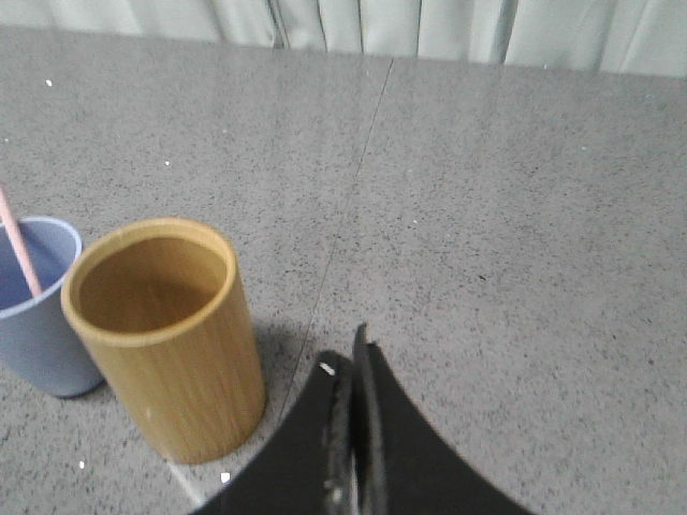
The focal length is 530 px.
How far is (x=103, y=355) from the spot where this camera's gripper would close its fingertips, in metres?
0.17

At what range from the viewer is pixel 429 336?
38.1 cm

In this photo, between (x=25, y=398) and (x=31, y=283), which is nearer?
(x=31, y=283)

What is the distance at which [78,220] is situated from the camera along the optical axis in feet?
1.57

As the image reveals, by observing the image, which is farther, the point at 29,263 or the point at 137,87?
the point at 137,87

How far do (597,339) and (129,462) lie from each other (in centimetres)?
32.0

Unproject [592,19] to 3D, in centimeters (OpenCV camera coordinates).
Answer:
(28.7, -25.6, 60.7)

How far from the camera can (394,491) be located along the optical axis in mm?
65

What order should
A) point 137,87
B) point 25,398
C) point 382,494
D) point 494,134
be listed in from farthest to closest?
point 137,87 > point 494,134 > point 25,398 > point 382,494

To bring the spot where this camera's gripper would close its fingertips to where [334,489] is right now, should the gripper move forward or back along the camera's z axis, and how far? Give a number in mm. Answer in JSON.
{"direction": "back", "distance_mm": 50}

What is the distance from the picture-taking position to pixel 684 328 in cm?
38.1

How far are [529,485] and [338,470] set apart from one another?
28.0 cm

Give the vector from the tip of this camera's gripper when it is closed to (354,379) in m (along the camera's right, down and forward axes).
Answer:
(0.000, -0.007, -0.018)

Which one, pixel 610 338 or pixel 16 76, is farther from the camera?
pixel 16 76

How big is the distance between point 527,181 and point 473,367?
0.712 feet

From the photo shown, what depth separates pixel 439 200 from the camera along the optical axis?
0.49 metres

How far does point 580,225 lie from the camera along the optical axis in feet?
1.50

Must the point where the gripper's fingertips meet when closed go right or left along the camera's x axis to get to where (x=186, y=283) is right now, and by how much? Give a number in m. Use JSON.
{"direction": "left", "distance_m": 0.093}

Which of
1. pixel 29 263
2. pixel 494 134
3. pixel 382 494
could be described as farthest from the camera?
pixel 494 134

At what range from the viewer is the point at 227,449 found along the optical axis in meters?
0.32

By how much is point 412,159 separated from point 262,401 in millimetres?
297

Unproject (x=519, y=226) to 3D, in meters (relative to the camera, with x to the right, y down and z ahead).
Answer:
(0.155, -0.016, 0.458)

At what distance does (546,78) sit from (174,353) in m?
0.56

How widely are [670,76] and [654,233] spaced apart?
28.9cm

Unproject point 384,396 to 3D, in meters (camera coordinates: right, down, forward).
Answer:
(0.008, 0.026, 0.090)

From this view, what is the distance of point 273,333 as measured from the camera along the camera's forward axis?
1.267 feet

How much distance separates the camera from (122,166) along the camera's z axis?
0.53 meters
